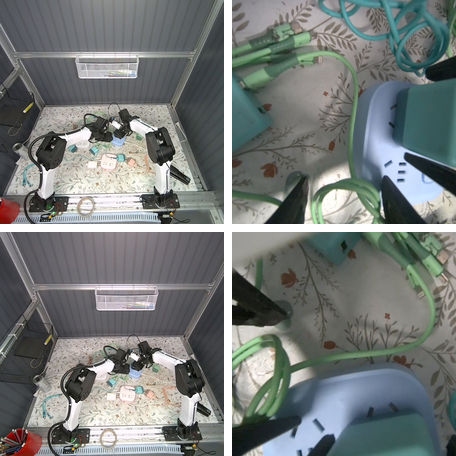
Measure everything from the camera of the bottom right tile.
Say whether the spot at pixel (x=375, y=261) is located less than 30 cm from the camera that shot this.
yes
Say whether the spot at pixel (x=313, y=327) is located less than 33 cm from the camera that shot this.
yes
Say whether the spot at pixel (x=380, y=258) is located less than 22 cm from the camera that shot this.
yes
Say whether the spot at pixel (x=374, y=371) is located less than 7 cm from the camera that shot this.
no
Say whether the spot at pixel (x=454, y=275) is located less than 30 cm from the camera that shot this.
yes
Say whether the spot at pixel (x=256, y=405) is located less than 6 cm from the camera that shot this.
no
